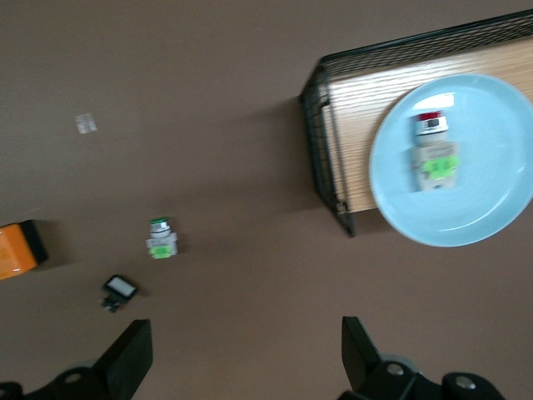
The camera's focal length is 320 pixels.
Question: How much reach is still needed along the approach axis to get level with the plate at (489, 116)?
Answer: around 201 mm

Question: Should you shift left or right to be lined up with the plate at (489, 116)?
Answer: right

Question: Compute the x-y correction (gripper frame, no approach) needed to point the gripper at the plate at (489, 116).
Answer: 252 mm to the right; 141 mm up

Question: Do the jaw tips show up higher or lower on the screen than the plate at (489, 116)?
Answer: lower

